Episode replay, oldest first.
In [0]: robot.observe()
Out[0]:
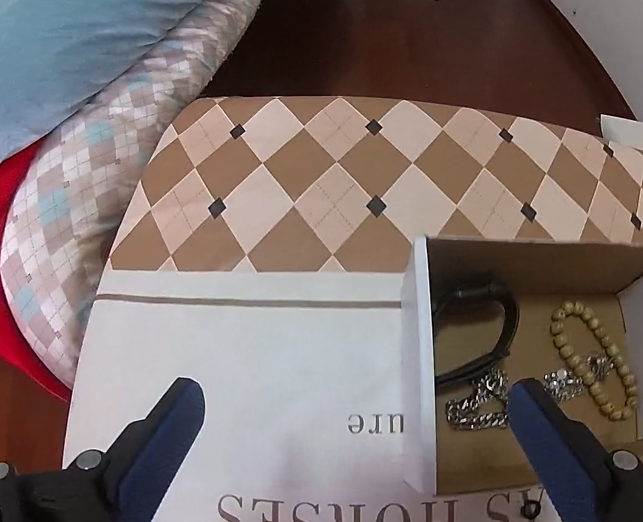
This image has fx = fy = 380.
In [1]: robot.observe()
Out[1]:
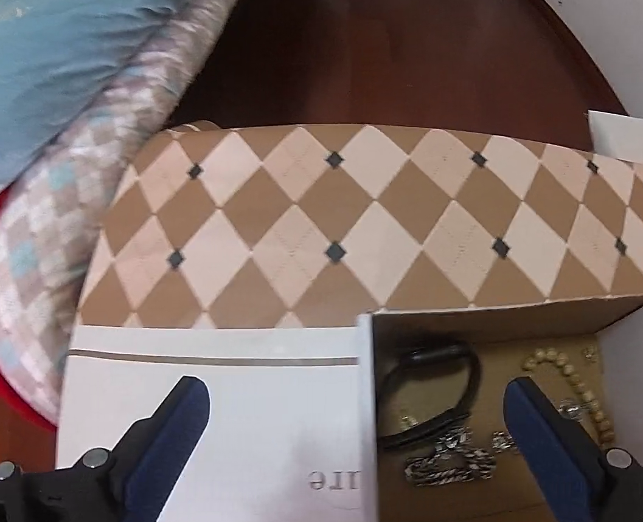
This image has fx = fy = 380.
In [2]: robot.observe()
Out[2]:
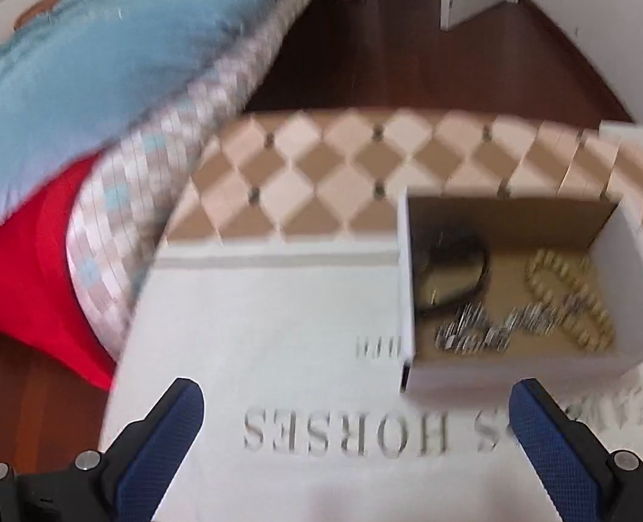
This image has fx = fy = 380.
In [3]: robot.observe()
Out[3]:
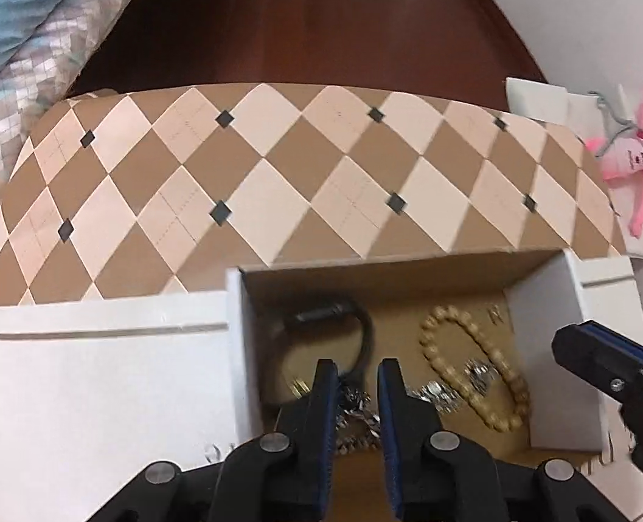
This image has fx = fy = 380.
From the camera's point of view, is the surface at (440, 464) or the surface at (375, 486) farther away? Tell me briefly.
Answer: The farther one is the surface at (375, 486).
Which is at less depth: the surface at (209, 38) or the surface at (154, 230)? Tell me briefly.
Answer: The surface at (154, 230) is closer to the camera.
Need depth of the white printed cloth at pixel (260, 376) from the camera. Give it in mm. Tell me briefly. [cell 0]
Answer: The camera is 224 millimeters from the white printed cloth at pixel (260, 376).
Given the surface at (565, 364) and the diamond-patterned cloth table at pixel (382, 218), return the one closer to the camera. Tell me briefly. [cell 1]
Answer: the surface at (565, 364)
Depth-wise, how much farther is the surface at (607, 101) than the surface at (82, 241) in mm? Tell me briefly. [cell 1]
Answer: The surface at (607, 101) is farther by 581 millimeters.
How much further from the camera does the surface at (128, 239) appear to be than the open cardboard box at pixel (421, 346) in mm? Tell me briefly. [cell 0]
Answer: 126 millimeters farther.
